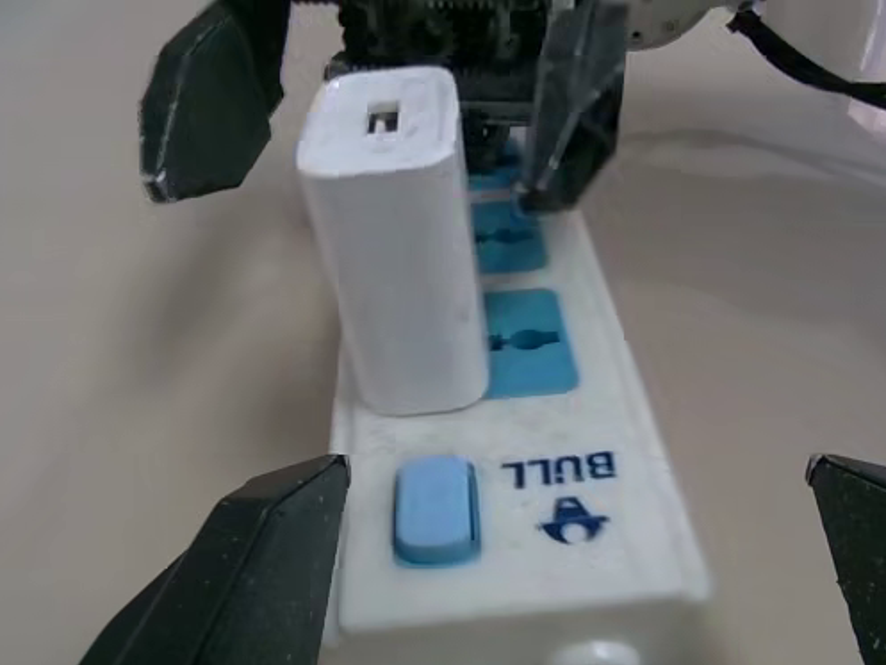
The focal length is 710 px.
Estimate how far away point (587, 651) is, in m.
0.110
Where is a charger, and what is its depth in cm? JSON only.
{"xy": [391, 264], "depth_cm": 10.6}
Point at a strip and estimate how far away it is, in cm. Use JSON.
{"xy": [528, 533], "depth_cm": 11.0}
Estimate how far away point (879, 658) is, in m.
0.085
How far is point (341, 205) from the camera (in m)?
0.099
